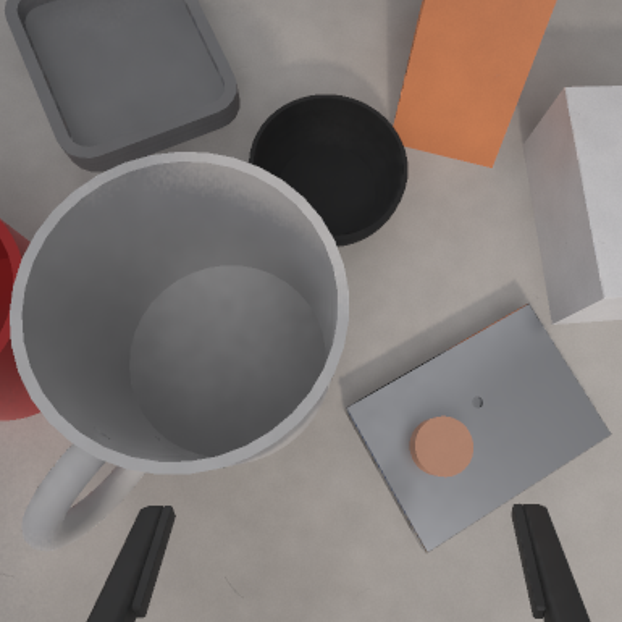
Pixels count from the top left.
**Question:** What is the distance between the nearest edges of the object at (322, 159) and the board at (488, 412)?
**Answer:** roughly 6 centimeters

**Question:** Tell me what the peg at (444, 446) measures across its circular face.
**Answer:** roughly 2 centimeters

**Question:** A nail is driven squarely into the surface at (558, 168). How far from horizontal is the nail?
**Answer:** roughly 0°

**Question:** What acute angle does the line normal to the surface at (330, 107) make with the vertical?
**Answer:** roughly 83°

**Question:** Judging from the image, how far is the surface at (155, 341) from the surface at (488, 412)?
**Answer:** roughly 14 centimeters

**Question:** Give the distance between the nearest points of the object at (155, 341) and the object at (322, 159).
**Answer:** roughly 1 centimeter

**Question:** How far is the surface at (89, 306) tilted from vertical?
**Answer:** roughly 0°

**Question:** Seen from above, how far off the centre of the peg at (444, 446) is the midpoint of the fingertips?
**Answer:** roughly 5 centimeters

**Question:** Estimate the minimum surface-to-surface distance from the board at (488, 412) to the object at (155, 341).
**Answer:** roughly 1 centimeter

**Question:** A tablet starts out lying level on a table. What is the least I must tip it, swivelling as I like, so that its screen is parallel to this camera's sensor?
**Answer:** roughly 13°

